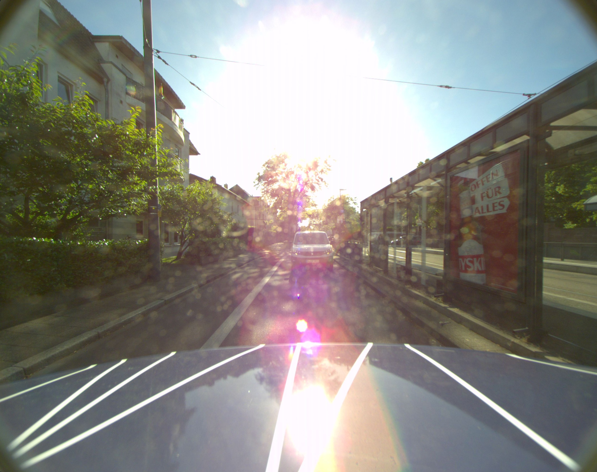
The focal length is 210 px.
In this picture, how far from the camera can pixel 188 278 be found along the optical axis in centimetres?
769

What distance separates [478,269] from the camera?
3.00 m

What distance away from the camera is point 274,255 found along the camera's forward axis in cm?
1805

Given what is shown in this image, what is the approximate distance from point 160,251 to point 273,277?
4035mm

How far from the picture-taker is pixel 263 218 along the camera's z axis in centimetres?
5321

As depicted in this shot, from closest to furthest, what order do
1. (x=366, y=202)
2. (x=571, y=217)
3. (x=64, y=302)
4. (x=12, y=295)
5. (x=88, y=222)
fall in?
1. (x=12, y=295)
2. (x=64, y=302)
3. (x=88, y=222)
4. (x=366, y=202)
5. (x=571, y=217)

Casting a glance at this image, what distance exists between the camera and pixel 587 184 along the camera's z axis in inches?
1016

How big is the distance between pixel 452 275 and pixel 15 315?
7275mm

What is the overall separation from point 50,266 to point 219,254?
809cm

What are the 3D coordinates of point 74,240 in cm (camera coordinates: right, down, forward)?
(-733, 8, 684)

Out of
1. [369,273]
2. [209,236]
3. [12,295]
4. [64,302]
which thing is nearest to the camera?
[12,295]

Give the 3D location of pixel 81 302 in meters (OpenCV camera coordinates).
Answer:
(-4.72, 1.38, 4.54)

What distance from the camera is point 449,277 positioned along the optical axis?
3526mm

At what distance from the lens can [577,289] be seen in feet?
21.5

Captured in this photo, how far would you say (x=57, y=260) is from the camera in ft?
13.2

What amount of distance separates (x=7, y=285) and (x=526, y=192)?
7.33 meters

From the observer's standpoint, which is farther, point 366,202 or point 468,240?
point 366,202

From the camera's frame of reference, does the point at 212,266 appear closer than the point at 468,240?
No

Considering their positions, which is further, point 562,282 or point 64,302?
point 562,282

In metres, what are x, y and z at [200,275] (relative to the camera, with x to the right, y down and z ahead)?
(-3.94, 1.47, 8.28)

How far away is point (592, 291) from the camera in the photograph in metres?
6.40

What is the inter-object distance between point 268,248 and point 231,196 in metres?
10.2

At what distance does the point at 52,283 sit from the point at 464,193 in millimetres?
7458
